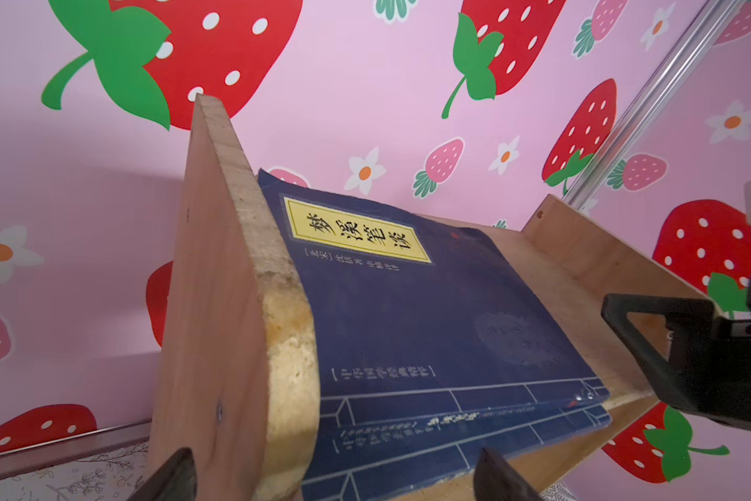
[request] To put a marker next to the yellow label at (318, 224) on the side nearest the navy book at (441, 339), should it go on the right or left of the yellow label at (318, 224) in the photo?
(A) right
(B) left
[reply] (A)
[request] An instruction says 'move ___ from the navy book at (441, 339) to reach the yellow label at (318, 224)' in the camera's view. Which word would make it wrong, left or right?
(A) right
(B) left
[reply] (A)
